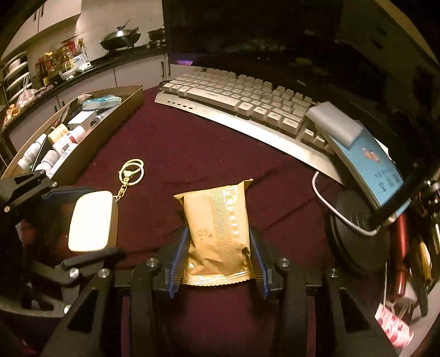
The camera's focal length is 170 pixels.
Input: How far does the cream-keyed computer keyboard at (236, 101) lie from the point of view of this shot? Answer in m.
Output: 0.248 m
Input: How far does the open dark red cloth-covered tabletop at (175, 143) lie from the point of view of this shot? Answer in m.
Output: 0.215 m
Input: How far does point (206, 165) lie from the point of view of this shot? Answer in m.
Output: 0.191 m
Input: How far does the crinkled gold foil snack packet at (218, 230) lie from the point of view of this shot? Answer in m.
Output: 0.112 m
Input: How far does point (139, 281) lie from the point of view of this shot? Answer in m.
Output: 0.062 m
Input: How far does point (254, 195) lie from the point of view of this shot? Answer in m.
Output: 0.168 m
